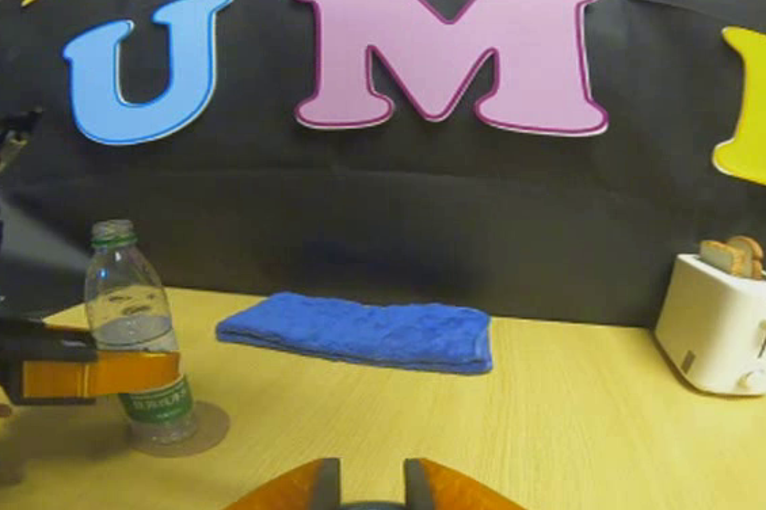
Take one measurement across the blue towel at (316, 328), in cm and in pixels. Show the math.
Physical span ≈ 35.0 cm
Edges: (222, 321), (489, 342)
Apparent span = sqrt((489 - 222)^2 + (342 - 321)^2) = 268 px
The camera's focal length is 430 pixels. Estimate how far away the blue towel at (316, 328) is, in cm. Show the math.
Depth = focal length * physical span / apparent span = 430 * 35.0 / 268 = 56.2 cm
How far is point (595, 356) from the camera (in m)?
0.518
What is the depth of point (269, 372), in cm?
48.1
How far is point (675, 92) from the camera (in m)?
0.381
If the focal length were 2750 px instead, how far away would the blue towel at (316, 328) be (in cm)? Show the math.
Depth = focal length * physical span / apparent span = 2750 * 35.0 / 268 = 359.1 cm
